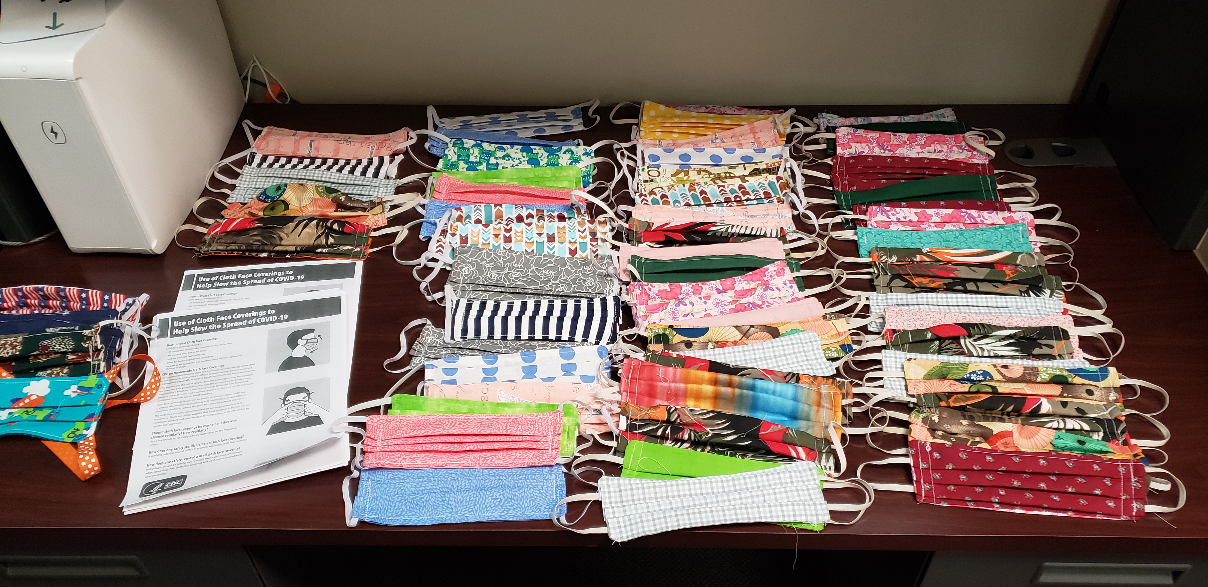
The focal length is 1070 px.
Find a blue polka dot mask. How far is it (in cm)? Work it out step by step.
Position in the image: (521, 366)
Endpoints: (424, 371), (610, 364)
Size in pixels = sqrt((610 - 424)**2 + (371 - 364)**2) = 186 px
Real size ~ 18.9 cm
Distance = focal length * real size / size in pixels = 1070 * 18.9 / 186 = 108.7 cm
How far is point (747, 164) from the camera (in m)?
1.33
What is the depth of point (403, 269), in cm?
121.4
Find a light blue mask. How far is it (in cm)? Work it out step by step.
Position in the image: (458, 494)
Endpoints: (354, 499), (564, 492)
Size in pixels = sqrt((564 - 354)**2 + (499 - 492)**2) = 210 px
Real size ~ 19.4 cm
Distance = focal length * real size / size in pixels = 1070 * 19.4 / 210 = 98.8 cm
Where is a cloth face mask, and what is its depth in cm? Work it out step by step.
Position in the image: (1026, 482)
Endpoints: (876, 485), (1176, 508)
Size in pixels = sqrt((1176 - 876)**2 + (508 - 485)**2) = 301 px
Real size ~ 27.7 cm
Distance = focal length * real size / size in pixels = 1070 * 27.7 / 301 = 98.5 cm
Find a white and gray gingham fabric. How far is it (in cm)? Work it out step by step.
Position in the image: (713, 500)
Endpoints: (604, 510), (821, 491)
Size in pixels = sqrt((821 - 604)**2 + (510 - 491)**2) = 218 px
Real size ~ 20.0 cm
Distance = focal length * real size / size in pixels = 1070 * 20.0 / 218 = 98.2 cm
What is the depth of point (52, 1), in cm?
112.6
